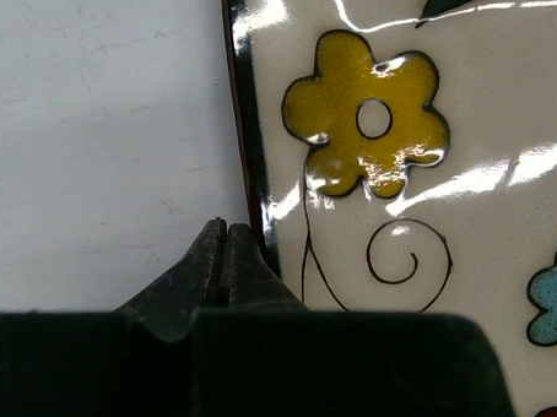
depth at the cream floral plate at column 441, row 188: 0.144 meters.
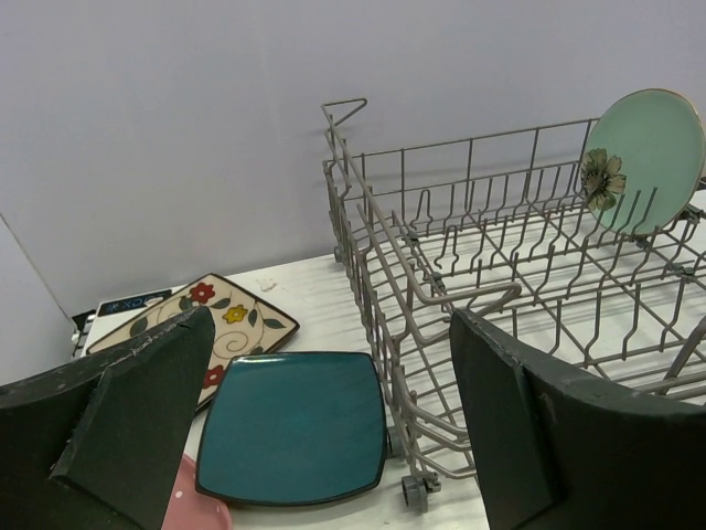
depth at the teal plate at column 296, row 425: 0.447 meters.
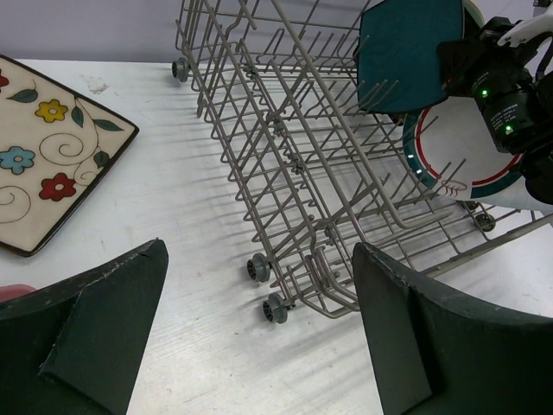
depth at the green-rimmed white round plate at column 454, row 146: 0.553 meters.
